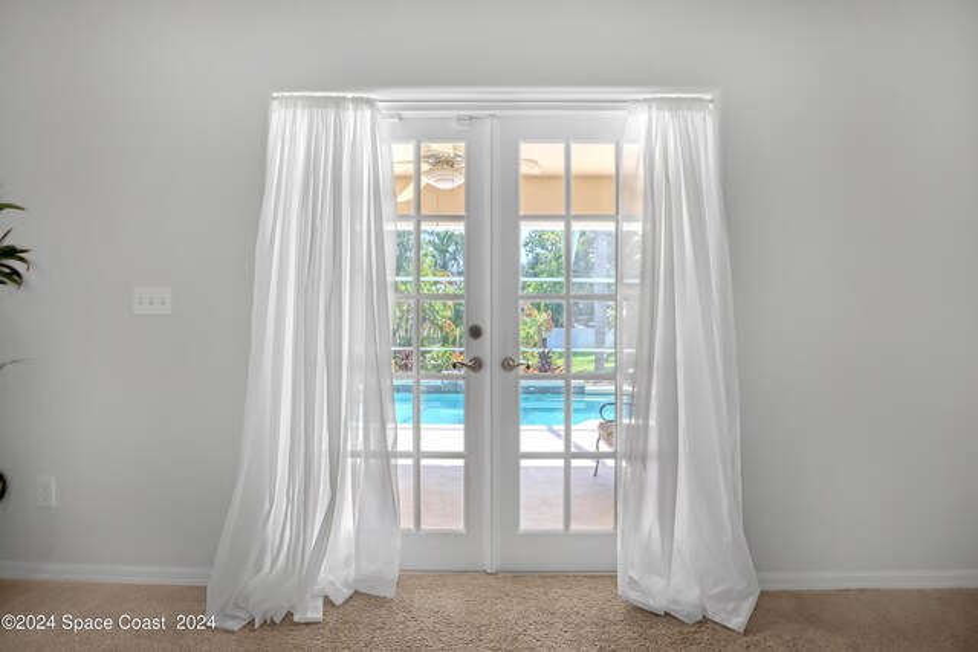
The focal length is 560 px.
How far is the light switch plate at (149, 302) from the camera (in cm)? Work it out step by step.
Edges: (132, 300), (172, 300)
Physical size: about 17.5 cm
Size in pixels = 172 - 132 = 40 px
Depth = focal length * physical size / size in pixels = 560 * 17.5 / 40 = 245.0 cm
